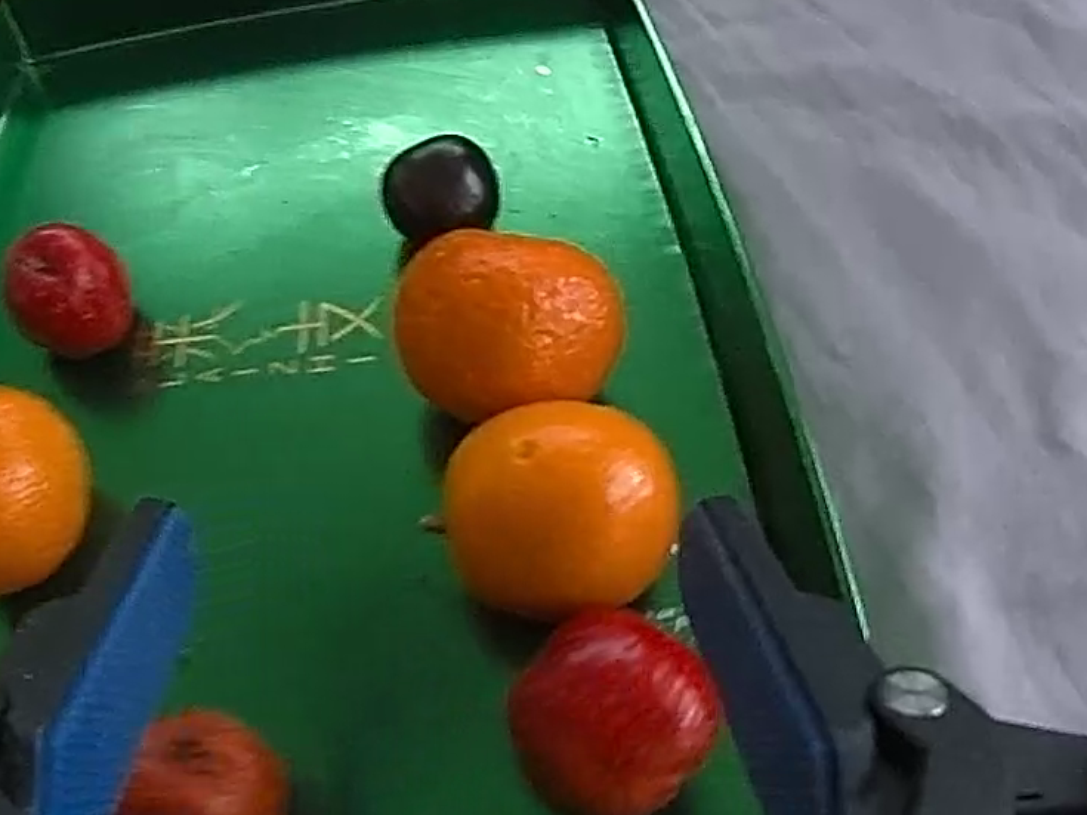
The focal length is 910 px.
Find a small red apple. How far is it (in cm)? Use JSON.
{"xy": [68, 290], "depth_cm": 20.4}
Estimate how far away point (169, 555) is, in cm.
10.8
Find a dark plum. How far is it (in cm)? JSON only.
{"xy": [442, 190], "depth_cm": 21.5}
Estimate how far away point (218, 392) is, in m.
0.208
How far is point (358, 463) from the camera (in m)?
0.190
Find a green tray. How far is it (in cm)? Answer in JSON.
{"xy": [293, 565], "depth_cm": 17.5}
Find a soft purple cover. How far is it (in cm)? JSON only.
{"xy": [1056, 172], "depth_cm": 20.3}
